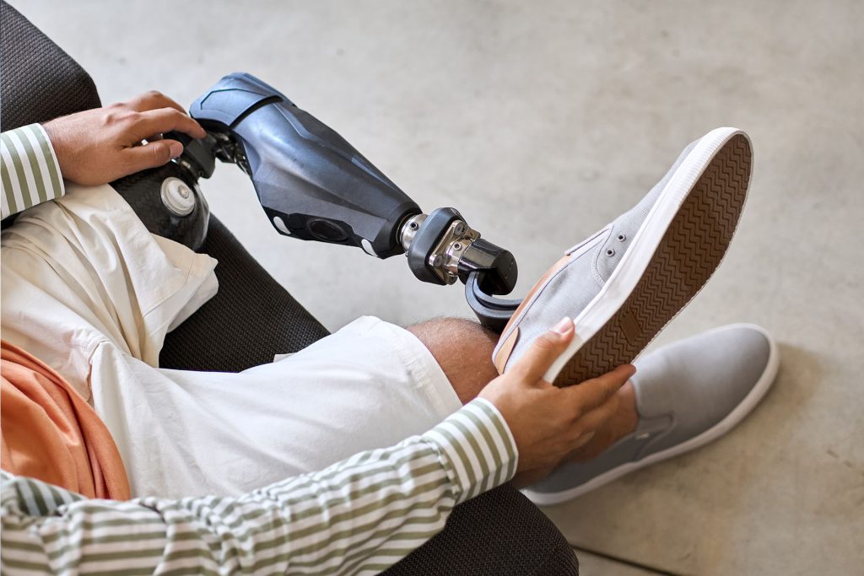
Q1. How about the grey slip-on shoe seen at (638, 265), does it exceed 4cm across?
A1. Yes

Q2. How wide does the shirt cuff seen at (475, 448) measure? No need to be exact.
A2. 7cm wide.

Q3. Say the depth of the grey slip-on shoe seen at (638, 265). No need to be exact.
A3. About 107cm from the camera.

Q4. Determine the distance from the grey slip-on shoe seen at (638, 265) to the shirt cuff seen at (475, 448). No need to be exact.
A4. That's roughly 22cm.

